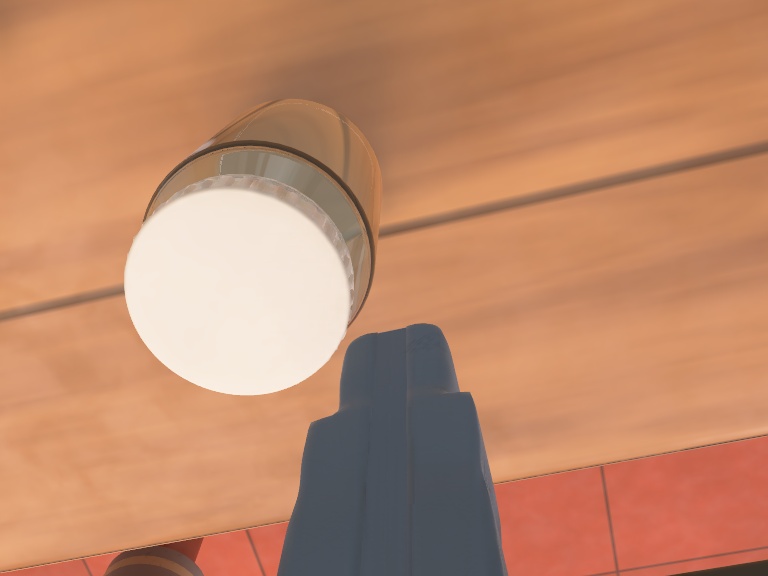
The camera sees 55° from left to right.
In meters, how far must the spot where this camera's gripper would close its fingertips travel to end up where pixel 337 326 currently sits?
0.035

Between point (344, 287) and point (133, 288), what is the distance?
0.052 metres

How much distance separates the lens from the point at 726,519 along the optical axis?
1296 mm

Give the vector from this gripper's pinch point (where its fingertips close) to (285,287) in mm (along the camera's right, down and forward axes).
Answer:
(-28, -17, 26)

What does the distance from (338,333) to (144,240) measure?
0.052 meters

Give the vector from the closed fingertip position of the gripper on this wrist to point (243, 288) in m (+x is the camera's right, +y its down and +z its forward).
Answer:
(-0.038, -0.017, 0.027)

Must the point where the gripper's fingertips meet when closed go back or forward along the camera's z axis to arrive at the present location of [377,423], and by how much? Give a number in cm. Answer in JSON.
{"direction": "back", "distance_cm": 3.5}

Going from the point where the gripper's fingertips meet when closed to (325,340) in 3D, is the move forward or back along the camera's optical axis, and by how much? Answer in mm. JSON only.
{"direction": "forward", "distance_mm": 32}

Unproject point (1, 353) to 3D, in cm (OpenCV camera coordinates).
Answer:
(-16.3, 2.8, 31.2)

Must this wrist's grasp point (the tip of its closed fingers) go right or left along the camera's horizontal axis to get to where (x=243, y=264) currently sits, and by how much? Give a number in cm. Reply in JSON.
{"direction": "left", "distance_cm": 3.8}

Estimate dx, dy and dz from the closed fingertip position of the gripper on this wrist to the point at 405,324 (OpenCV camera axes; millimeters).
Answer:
(5, -2, 151)

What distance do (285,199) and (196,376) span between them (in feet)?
0.174

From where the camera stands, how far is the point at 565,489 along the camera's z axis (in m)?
1.279

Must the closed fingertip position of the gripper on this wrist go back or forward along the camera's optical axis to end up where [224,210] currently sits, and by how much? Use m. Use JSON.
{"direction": "forward", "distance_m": 0.019}

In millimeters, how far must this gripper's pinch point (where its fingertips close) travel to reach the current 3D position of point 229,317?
53

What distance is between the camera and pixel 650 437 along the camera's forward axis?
321mm

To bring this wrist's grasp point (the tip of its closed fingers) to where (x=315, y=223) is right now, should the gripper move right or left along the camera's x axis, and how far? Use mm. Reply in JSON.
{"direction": "left", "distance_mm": 20}

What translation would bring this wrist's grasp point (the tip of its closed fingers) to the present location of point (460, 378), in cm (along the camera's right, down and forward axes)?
(2.8, 2.1, 16.0)

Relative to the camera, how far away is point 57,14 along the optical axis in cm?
25.9

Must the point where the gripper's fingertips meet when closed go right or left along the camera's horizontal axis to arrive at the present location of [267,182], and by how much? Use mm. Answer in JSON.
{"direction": "left", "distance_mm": 33}
